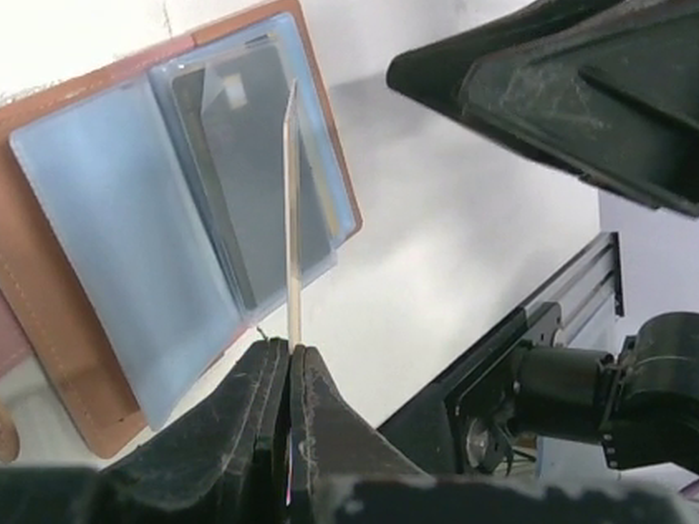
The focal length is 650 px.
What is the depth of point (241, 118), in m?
0.231
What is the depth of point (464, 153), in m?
0.397
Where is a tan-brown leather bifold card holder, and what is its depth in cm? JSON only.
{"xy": [116, 196], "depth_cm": 19.1}
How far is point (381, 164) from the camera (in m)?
0.322
